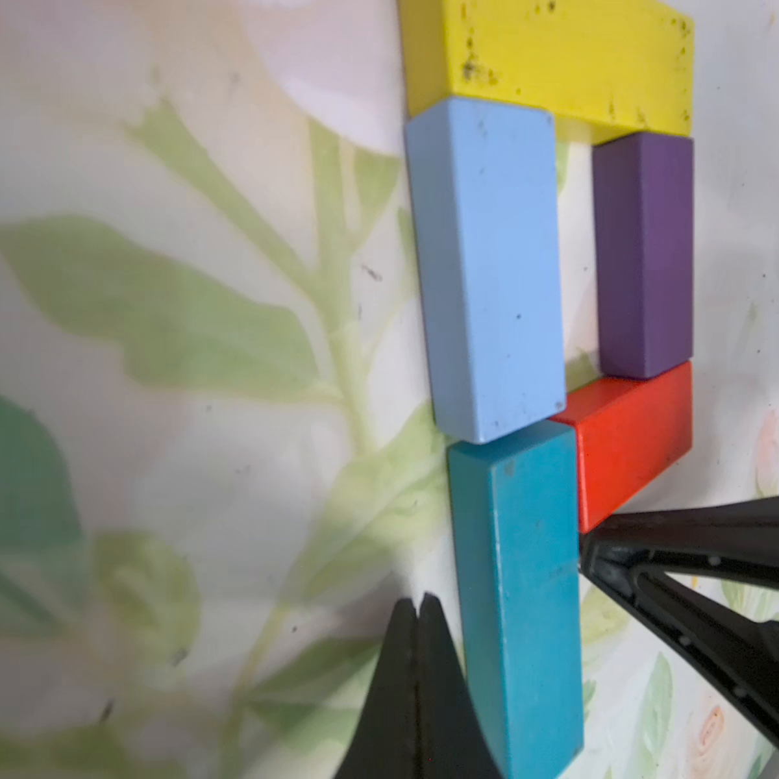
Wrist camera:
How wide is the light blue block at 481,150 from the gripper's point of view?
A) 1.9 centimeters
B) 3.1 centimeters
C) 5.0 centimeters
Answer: B
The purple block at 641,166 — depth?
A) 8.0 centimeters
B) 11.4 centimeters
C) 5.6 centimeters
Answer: B
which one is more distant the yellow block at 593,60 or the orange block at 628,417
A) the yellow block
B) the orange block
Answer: B
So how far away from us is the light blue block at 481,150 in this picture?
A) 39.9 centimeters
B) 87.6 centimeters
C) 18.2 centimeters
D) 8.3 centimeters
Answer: D
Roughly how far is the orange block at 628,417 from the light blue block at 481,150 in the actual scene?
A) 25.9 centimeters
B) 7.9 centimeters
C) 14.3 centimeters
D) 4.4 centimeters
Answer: B
